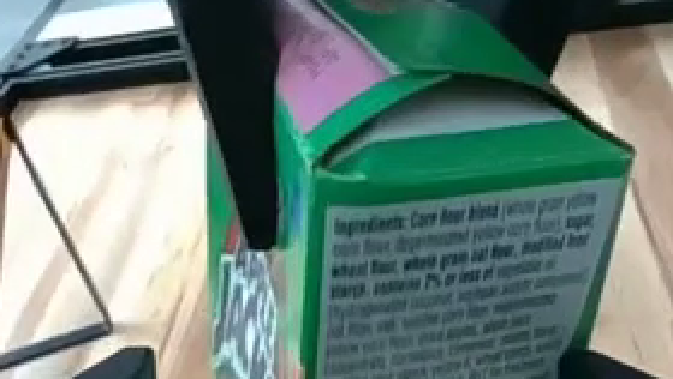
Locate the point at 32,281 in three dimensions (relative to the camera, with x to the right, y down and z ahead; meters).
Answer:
(-0.202, 0.062, 0.504)

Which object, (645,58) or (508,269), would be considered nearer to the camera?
(508,269)

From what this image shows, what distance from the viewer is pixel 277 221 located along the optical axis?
0.112m

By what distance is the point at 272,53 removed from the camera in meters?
0.111

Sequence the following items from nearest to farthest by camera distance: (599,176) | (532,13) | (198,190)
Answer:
(599,176)
(532,13)
(198,190)

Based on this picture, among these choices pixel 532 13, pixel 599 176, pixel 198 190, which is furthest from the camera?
pixel 198 190

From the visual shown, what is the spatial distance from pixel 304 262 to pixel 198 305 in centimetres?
38.3

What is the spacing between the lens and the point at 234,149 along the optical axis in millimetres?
113

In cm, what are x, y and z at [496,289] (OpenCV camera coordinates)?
(1.9, 1.2, 9.6)

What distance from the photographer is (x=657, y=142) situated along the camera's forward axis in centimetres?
50.5

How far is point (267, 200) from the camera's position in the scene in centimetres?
11.3

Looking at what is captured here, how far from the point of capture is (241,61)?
4.31 inches

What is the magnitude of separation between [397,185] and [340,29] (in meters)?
0.031

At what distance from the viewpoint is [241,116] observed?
0.112 m

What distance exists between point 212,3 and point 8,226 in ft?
1.666

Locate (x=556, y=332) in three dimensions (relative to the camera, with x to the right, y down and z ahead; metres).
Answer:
(0.028, 0.019, 0.101)

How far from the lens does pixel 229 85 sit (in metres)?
0.110

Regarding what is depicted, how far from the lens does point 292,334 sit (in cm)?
9.8

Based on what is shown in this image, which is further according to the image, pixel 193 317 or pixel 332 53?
pixel 193 317

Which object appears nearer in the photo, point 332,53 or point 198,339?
point 332,53

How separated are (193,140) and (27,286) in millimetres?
175

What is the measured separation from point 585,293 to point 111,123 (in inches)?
23.69

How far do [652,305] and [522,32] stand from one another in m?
0.320
